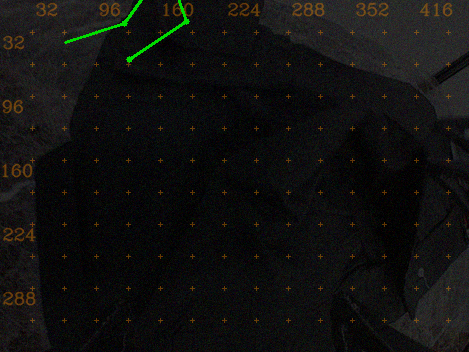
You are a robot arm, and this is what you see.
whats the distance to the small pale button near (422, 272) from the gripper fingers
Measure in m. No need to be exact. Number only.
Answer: 0.31
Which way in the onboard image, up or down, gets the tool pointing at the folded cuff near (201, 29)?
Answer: up
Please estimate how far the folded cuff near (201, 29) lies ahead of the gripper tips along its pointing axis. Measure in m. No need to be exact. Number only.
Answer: 0.19
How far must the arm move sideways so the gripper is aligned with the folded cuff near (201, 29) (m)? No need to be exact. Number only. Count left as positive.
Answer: +0.03
